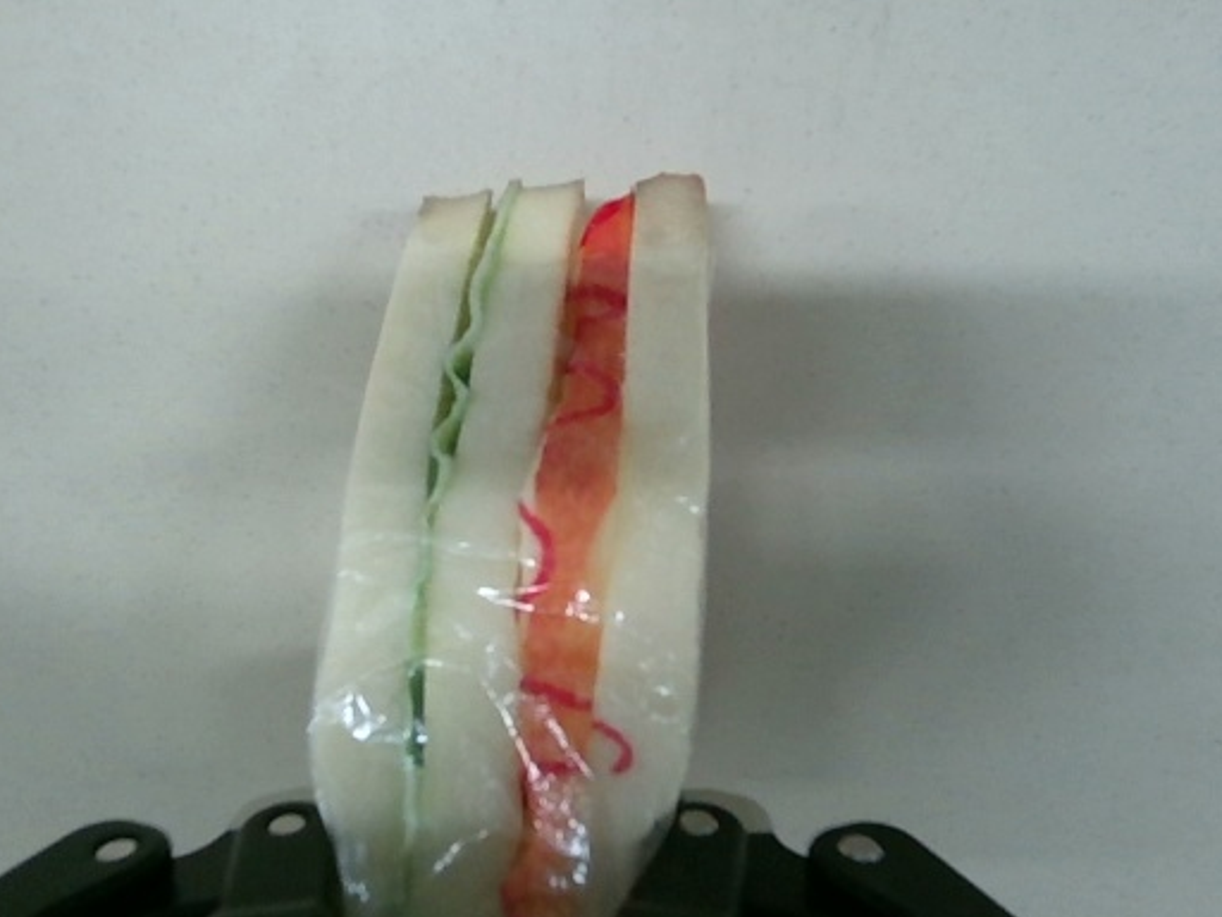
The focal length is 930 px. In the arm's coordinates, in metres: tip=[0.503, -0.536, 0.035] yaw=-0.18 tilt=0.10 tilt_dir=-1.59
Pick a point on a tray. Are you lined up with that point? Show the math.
Tray: at (1013, 342)
Going straight down, the gripper lands at: (529, 663)
Error right in the picture: about 0.094 m
Error up in the picture: about 0.066 m
Picture right, in the arm's axes = (cos(yaw), sin(yaw)) = (cos(-0.18), sin(-0.18)) = (0.984, -0.179)
Picture up, in the arm's axes = (-sin(yaw), cos(yaw)) = (0.179, 0.984)
Move = error right * picture right + error up * picture up = 0.094 * (0.984, -0.179) + 0.066 * (0.179, 0.984) = (0.104, 0.048) m
Goal = tip + move = (0.503, -0.536) + (0.104, 0.048) = (0.607, -0.488) m
Length of the move = sqrt(0.104^2 + 0.048^2) = 0.115 m
Lined up (within 0.02 m)? 0.115 >= 0.02, so no
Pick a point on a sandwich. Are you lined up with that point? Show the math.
Sandwich: at (514, 607)
Going straight down, the gripper lands at: (529, 663)
Error right in the picture: about 0.003 m
Error up in the picture: about 0.046 m
Picture right, in the arm's axes = (cos(yaw), sin(yaw)) = (cos(-0.18), sin(-0.18)) = (0.984, -0.179)
Picture up, in the arm's axes = (-sin(yaw), cos(yaw)) = (0.179, 0.984)
Move = error right * picture right + error up * picture up = 0.003 * (0.984, -0.179) + 0.046 * (0.179, 0.984) = (0.011, 0.045) m
Goal = tip + move = (0.503, -0.536) + (0.011, 0.045) = (0.514, -0.491) m
Length of the move = sqrt(0.011^2 + 0.045^2) = 0.046 m
Lined up (within 0.02 m)? 0.046 >= 0.02, so no
